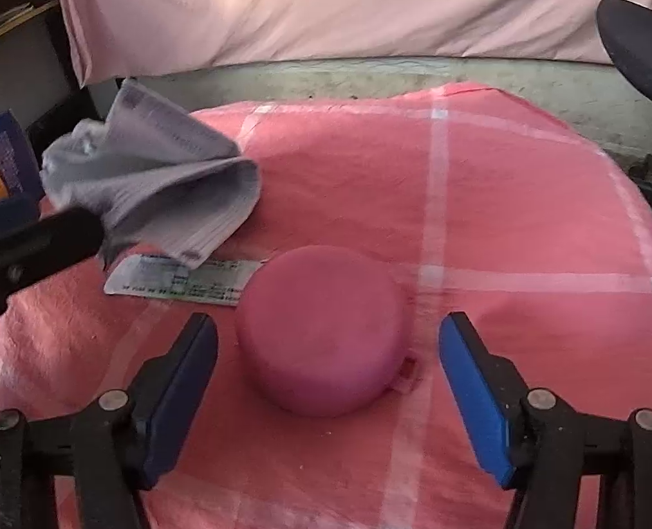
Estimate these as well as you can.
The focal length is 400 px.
Subtracting the depth of the spot at pixel (x=171, y=397) from that of the pink upturned bowl at (x=322, y=330) gives 3.6 centimeters.
Between the pink upturned bowl at (x=322, y=330) and the spot at pixel (x=593, y=32), the distance is 102.8 centimeters.
Looking at the spot at pixel (x=58, y=109) and the spot at pixel (x=160, y=4), the one further back is the spot at pixel (x=58, y=109).
Going straight from the spot at pixel (x=363, y=236) to the spot at pixel (x=58, y=109) covers 156.0 centimeters.
The distance between the camera and the spot at pixel (x=7, y=286) comes out to 8.5 centimeters.
The spot at pixel (x=542, y=369) appears at a camera distance of 11.2 centimeters.
The estimated depth of the spot at pixel (x=593, y=32) from the camera is 67.0 centimeters.
The photo places the spot at pixel (x=363, y=236) at a depth of 15.9 centimeters.
